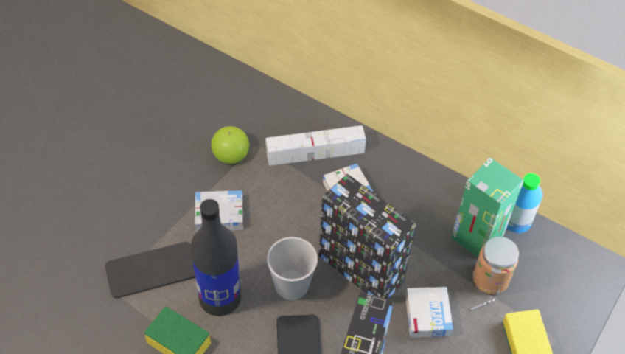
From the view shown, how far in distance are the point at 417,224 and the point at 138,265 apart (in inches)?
20.82

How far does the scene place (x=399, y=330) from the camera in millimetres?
1702

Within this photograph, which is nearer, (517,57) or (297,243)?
(297,243)

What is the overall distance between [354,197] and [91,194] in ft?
1.80

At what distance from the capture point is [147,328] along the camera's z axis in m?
1.65

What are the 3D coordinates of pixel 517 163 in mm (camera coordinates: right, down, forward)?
(445, -30, 2081)

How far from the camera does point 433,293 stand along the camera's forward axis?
171.4cm

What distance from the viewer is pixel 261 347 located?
167.6 cm

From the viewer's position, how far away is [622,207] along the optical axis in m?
1.99

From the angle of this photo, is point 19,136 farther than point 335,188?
Yes

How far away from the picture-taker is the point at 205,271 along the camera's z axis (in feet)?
5.17

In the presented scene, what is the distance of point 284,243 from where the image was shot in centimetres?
169.8

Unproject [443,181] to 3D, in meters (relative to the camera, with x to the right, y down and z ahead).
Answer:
(0.258, 0.008, 1.889)

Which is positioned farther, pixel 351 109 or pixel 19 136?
pixel 351 109

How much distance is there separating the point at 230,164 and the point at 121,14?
1.576ft

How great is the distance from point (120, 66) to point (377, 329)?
940 millimetres

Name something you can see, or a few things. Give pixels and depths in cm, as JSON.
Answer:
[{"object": "phone", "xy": [149, 270], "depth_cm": 174.9}, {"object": "jar", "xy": [495, 265], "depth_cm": 166.5}]

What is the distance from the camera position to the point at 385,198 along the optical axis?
1.86m
